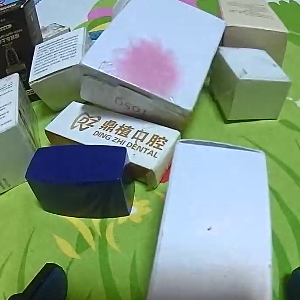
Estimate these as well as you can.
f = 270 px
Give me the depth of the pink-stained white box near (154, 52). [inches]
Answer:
Roughly 5.3in.
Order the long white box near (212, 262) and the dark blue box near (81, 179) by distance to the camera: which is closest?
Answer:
The long white box, I think.
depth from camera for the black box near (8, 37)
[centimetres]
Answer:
I'd say 16.4cm.
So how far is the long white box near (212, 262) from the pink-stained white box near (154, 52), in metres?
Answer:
I get 0.104m.
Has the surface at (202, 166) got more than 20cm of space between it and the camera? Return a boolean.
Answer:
False
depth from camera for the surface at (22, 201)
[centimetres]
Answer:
About 13.7cm.
